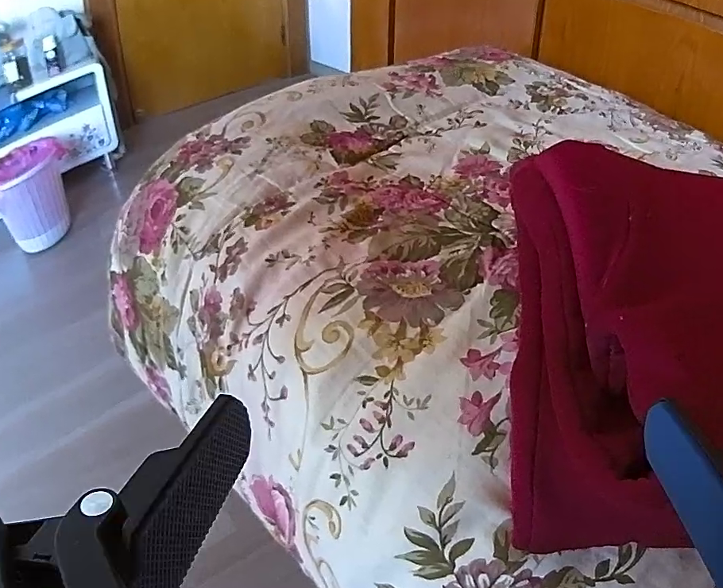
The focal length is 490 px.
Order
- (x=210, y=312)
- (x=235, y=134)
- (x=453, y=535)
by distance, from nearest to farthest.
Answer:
(x=453, y=535) → (x=210, y=312) → (x=235, y=134)

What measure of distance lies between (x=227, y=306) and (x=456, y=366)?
0.494 feet

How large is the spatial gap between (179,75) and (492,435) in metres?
2.173

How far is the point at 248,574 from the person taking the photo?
0.638 meters

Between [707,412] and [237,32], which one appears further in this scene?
[237,32]

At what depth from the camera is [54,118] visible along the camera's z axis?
1369mm

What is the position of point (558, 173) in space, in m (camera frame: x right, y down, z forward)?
(0.099, -0.061, 0.228)

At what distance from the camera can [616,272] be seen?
170 mm

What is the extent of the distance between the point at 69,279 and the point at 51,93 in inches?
30.62

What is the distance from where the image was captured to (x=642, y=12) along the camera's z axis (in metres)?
0.491

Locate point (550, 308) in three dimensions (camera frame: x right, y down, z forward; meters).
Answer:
(0.076, 0.006, 0.188)

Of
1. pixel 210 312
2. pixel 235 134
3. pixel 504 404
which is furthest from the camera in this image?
pixel 235 134

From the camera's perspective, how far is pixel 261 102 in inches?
16.61

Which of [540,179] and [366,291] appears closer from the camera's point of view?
[540,179]

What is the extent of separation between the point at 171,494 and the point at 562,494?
0.426 ft

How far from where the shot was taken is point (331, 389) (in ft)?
0.778

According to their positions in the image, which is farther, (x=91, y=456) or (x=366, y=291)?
(x=91, y=456)

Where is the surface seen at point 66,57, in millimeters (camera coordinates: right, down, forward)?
(-1040, -755, 1301)

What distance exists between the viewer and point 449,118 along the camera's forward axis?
43.7cm

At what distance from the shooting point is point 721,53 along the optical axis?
16.91 inches

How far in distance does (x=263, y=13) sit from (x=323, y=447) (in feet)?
7.293

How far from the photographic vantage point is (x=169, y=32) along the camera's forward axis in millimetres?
1770

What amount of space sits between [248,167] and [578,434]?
30.1 centimetres
